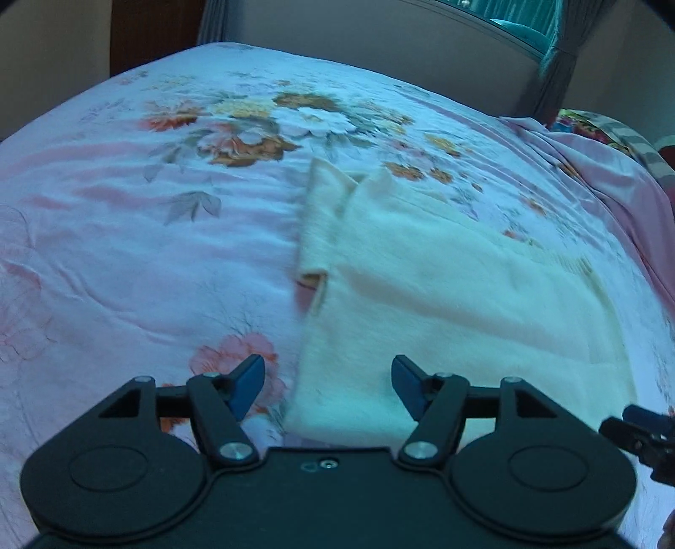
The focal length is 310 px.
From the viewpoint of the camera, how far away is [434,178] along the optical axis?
0.405 m

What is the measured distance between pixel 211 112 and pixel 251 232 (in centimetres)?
29.0

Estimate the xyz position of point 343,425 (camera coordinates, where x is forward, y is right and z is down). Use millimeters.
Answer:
(168, 7, 79)

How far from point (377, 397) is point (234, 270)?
0.449 feet

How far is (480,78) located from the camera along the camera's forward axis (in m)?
1.316

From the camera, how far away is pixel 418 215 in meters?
0.314

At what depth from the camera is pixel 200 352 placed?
180 mm

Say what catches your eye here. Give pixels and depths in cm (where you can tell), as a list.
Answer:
- cream knit garment (443, 295): 25.2 cm
- colourful pillow (598, 126)
- floral pink bedspread (147, 236): 23.2 cm

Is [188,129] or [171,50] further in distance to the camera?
[171,50]

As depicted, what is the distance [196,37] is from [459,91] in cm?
155.9

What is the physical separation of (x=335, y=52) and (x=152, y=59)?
1.218 metres

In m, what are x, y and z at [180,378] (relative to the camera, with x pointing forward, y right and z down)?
(0.166, -0.089, 0.055)

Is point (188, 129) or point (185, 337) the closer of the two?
point (185, 337)

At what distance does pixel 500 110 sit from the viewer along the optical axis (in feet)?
4.618

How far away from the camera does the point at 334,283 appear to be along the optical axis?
226 millimetres

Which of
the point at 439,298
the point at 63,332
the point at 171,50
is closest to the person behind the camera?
the point at 63,332

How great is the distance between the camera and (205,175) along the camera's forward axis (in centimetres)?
29.9

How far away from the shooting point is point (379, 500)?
47mm
